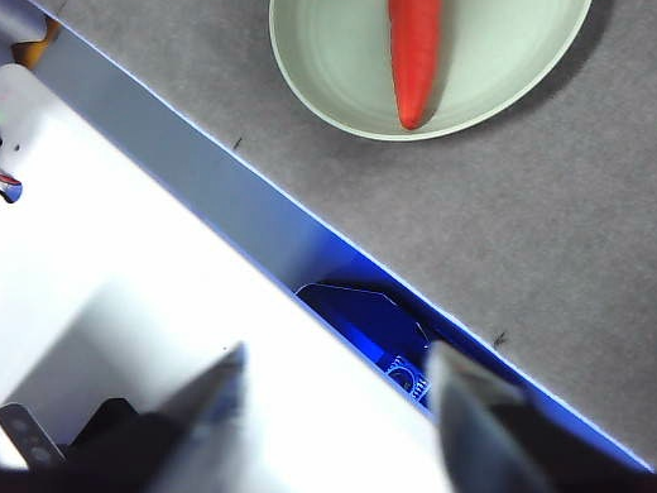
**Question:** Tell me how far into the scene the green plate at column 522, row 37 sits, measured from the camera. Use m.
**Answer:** About 0.336 m.

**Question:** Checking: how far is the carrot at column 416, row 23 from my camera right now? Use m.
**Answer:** About 0.337 m.

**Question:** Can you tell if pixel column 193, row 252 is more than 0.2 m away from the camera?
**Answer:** Yes.

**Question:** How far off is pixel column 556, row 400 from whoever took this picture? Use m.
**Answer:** About 0.302 m.

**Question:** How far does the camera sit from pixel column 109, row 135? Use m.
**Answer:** About 0.450 m.

